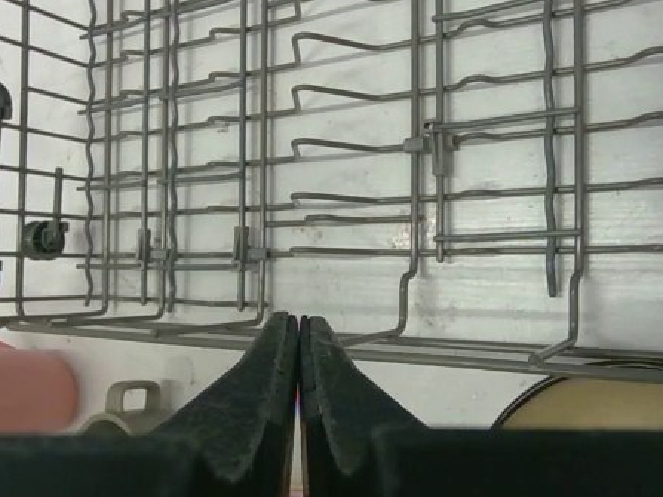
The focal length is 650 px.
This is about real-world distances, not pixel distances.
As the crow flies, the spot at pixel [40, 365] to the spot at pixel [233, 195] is 20.3 cm.
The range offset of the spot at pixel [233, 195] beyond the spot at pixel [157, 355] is 29.6 cm.
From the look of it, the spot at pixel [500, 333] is 32.7 cm from the camera.
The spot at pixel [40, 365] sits 47.0 cm from the camera.
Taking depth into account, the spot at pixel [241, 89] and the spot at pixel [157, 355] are 31.4 cm apart.
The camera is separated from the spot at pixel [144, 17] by 45.4 cm.
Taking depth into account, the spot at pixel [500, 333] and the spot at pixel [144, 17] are 32.7 cm apart.
